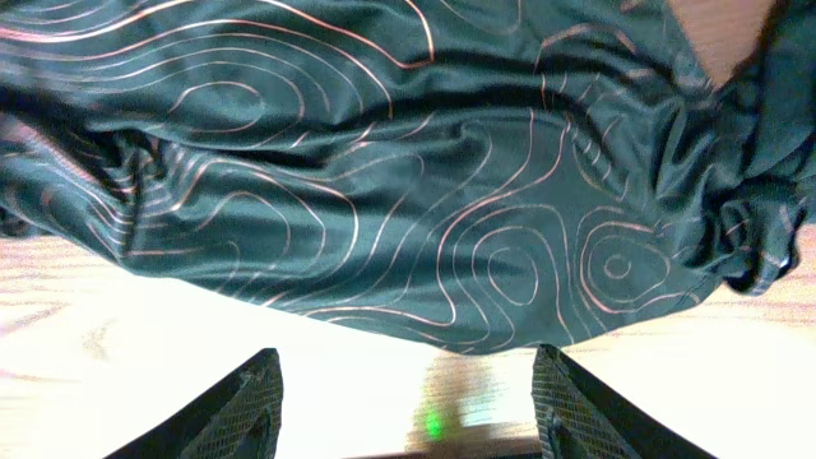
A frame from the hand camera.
### Estimate how much forward motion is left before the fingertips come level with the dark cloth @ (466, 176).
Approx. 183 millimetres.

### The dark cloth @ (466, 176) is to the right of the end effector, true? (Y/N)
Y.

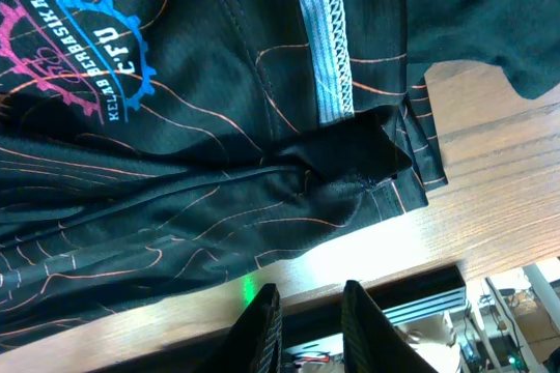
### Estimate how much forward motion is left before the fingertips come level with the dark cloth @ (170, 177).
Approx. 52 millimetres.

### The dark cloth @ (170, 177) is to the right of the end effector, true? (Y/N)
N.

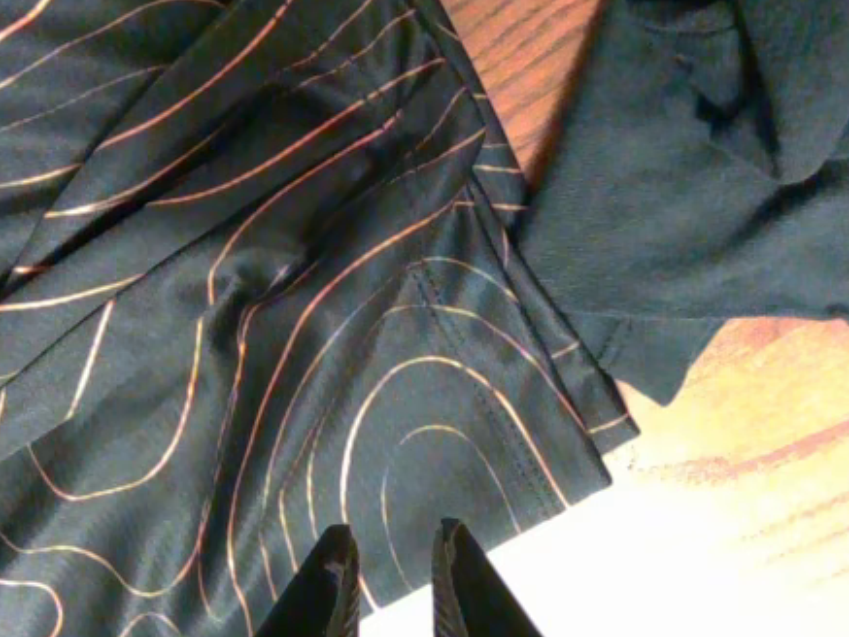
### Estimate how much forward motion is left before the fingertips come level with the dark cloth @ (671, 235).
Approx. 72 millimetres.

### The dark cloth @ (671, 235) is to the right of the end effector, true? (Y/N)
Y.

